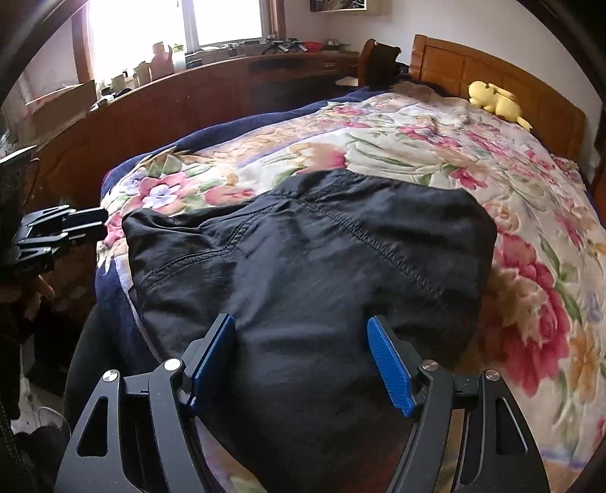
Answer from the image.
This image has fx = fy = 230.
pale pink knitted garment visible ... false
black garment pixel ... <303, 266>
